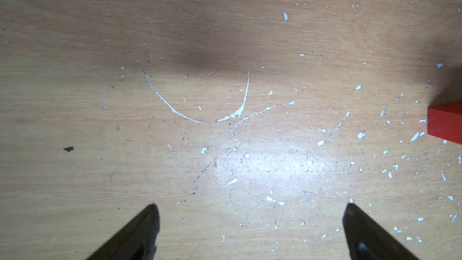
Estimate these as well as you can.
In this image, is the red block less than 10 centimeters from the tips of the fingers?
no
